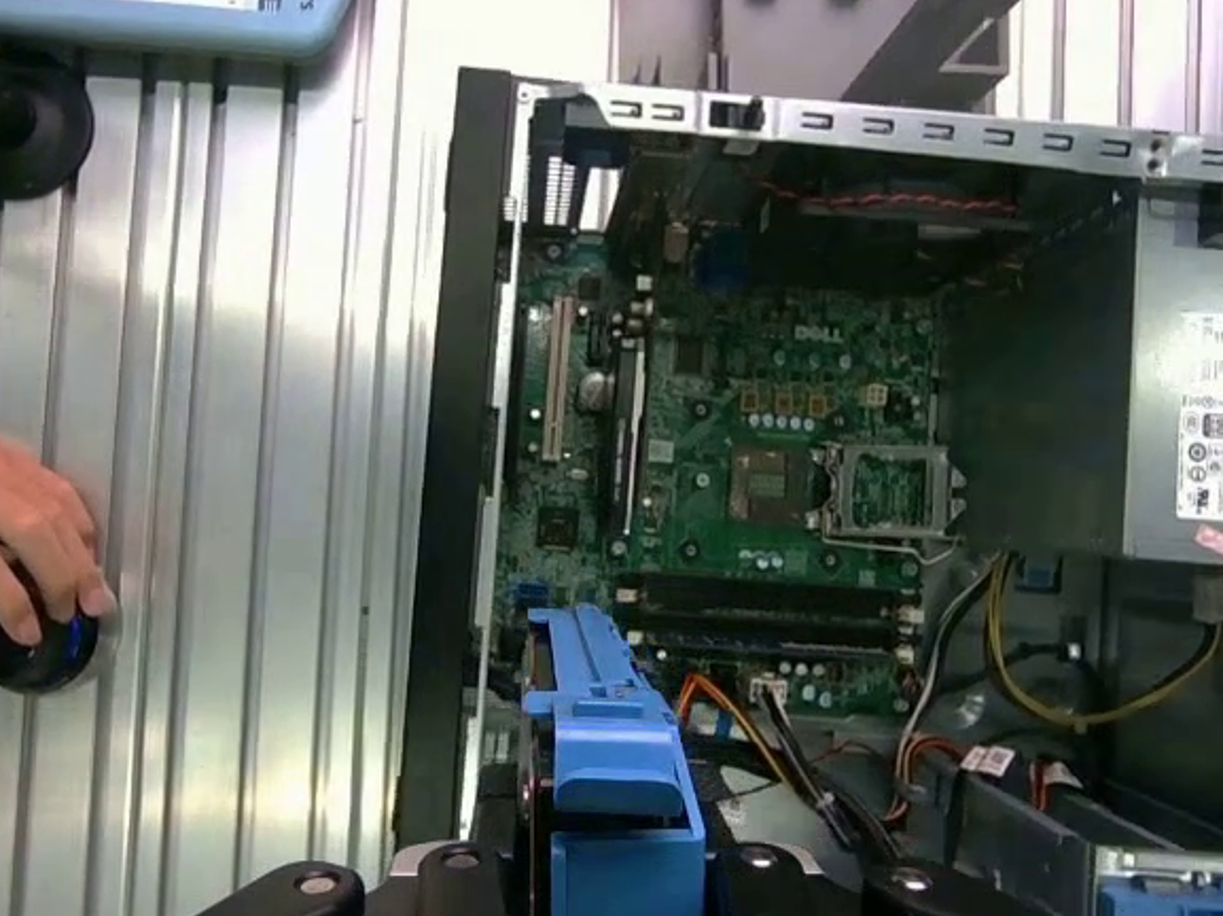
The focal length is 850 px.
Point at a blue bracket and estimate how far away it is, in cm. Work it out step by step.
Position in the image: (626, 878)
Edges: (553, 801), (692, 786)
Size in pixels = sqrt((692 - 553)**2 + (801 - 786)**2) = 140 px
Actual size ~ 2.1 cm
Depth = focal length * actual size / size in pixels = 850 * 2.1 / 140 = 12.8 cm
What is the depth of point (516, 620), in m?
0.434
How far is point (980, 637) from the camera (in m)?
0.453
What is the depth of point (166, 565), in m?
0.459
